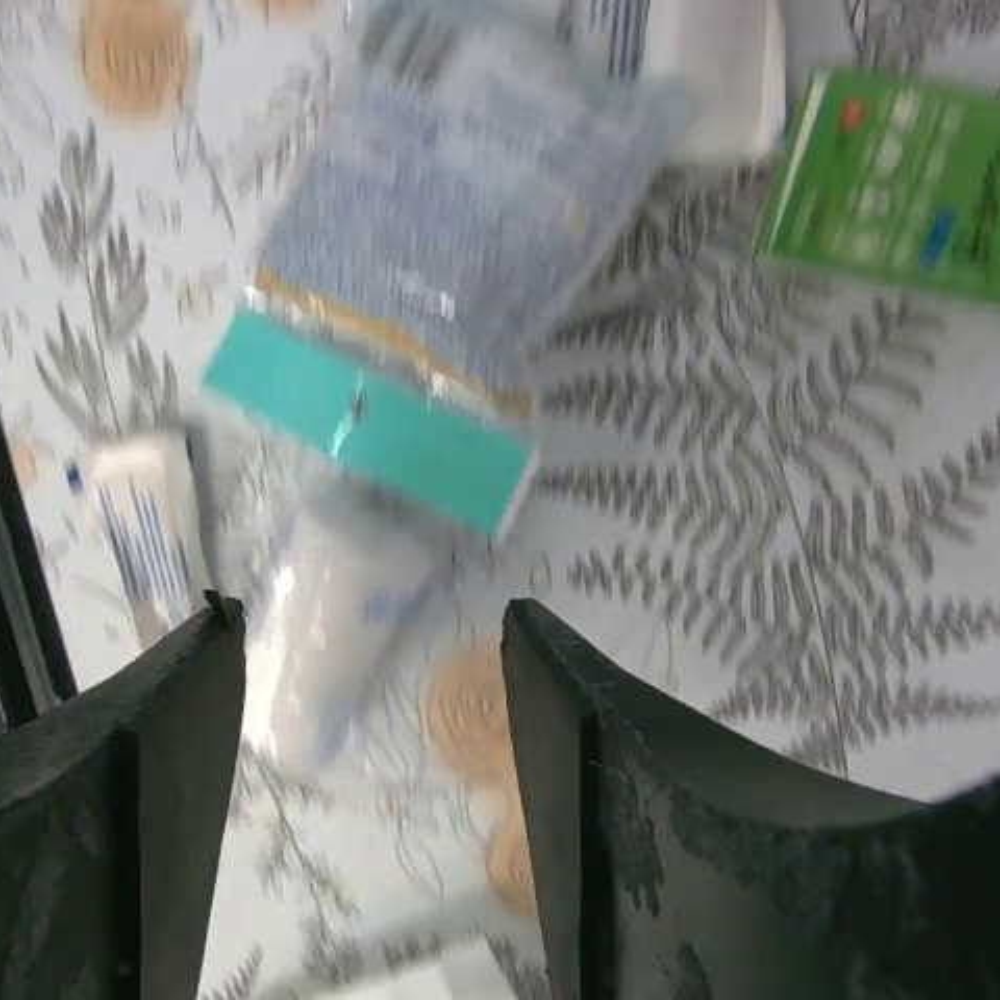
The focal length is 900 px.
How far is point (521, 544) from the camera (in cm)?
20.5
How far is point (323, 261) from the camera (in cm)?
19.2
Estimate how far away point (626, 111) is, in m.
0.17
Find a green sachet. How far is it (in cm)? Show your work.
Location: (967, 192)
Opposite edges: (952, 291), (993, 94)
Span in pixels = sqrt((993 - 952)**2 + (291 - 94)**2) = 201 px
True span ~ 3.3 cm
Depth = focal length * true span / span in pixels = 900 * 3.3 / 201 = 14.8 cm
